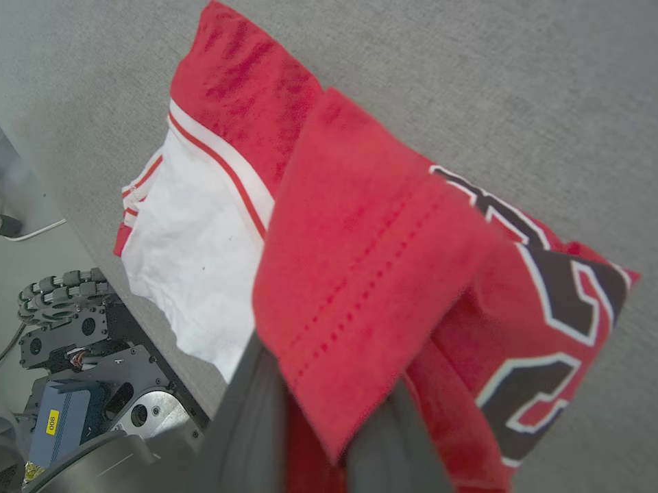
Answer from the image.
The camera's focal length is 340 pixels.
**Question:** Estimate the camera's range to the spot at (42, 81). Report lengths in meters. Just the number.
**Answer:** 0.296

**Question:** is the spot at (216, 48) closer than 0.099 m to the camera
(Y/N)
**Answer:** N

